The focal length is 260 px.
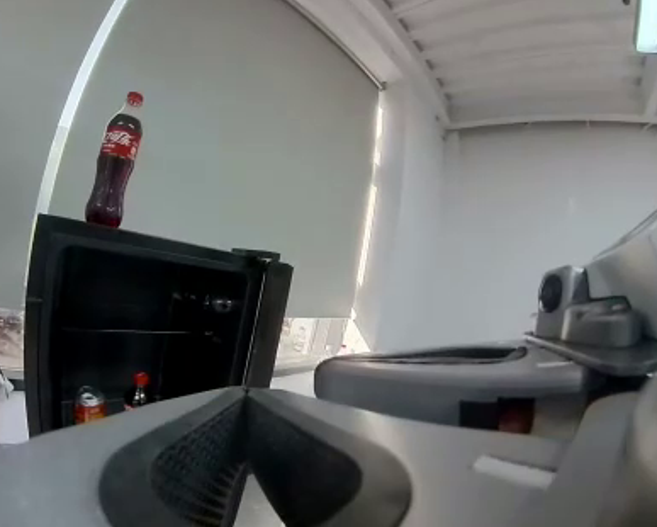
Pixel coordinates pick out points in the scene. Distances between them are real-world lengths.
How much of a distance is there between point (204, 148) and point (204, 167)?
0.250 feet

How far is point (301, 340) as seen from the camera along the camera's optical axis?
1.616 metres

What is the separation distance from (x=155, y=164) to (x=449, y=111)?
2.748m

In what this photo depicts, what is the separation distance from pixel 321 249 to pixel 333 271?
0.602 feet

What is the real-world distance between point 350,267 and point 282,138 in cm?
91.2

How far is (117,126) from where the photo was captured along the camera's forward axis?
280 mm

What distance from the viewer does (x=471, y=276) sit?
2.372 metres

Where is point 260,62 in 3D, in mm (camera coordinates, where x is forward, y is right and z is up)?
(1018, -261, 971)

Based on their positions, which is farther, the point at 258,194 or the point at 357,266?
the point at 357,266

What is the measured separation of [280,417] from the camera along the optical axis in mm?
83

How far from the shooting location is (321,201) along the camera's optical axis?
1.432 m

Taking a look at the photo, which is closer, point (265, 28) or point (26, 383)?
point (26, 383)

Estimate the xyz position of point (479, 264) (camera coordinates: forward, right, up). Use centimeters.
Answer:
(235.0, 139.0, -0.7)

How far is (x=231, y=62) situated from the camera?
90.3cm

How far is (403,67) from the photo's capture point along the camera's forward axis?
176.8 centimetres

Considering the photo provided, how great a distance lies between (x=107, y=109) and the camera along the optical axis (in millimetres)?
561

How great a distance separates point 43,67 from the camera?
35.4 centimetres

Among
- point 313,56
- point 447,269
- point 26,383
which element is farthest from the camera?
point 447,269

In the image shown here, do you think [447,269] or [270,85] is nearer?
[270,85]

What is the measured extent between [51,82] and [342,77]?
5.219 feet

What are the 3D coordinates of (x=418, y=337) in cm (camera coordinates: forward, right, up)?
(239.6, 84.7, -66.8)

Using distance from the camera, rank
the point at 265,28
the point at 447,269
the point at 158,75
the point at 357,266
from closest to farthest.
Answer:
the point at 158,75 → the point at 265,28 → the point at 357,266 → the point at 447,269

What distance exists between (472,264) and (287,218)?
6.286 ft
